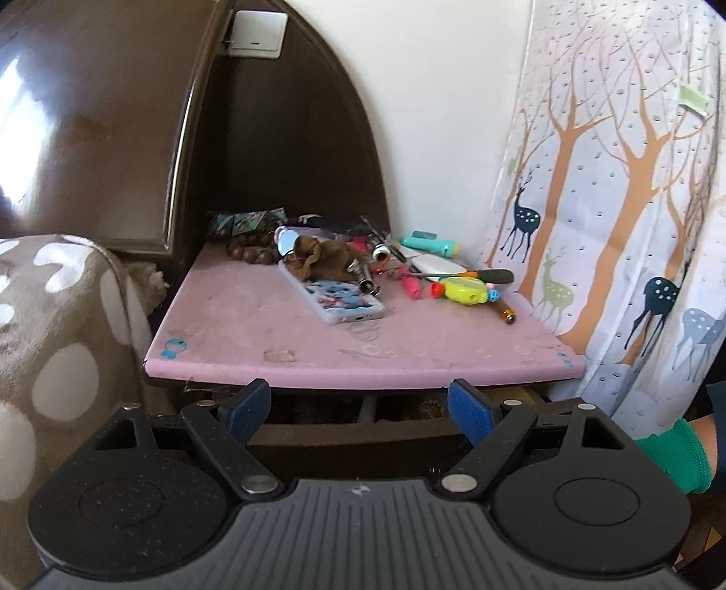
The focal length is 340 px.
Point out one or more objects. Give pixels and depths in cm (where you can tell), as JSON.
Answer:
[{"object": "dark headboard", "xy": [281, 149], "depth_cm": 49.1}, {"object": "polka-dot blanket", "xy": [59, 345]}, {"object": "teal flashlight", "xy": [430, 245]}, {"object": "screwdriver", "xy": [472, 275], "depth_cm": 47.7}, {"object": "bead bracelet", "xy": [249, 251]}, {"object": "brown cloth", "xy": [320, 260], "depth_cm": 37.5}]

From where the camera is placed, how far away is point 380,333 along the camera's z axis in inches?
13.05

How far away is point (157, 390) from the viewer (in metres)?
0.31

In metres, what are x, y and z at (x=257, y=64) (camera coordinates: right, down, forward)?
(-0.158, -0.369, 0.412)

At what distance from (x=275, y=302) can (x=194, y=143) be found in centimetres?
21.9

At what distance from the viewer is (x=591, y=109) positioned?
0.33 m

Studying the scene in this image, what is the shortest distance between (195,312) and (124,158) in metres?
0.22

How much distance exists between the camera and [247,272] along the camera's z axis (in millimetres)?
394

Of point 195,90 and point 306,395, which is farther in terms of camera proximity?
point 195,90

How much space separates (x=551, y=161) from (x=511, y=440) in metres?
0.48

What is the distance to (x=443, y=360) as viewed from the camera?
30.9cm

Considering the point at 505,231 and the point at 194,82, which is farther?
the point at 505,231

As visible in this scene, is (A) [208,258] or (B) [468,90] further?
(B) [468,90]

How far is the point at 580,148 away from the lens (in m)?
0.36

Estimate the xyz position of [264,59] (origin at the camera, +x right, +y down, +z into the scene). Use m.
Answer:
(-0.148, -0.377, 0.412)

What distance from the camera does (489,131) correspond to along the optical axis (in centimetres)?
57.6

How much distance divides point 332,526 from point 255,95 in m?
0.55

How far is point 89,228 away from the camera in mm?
311
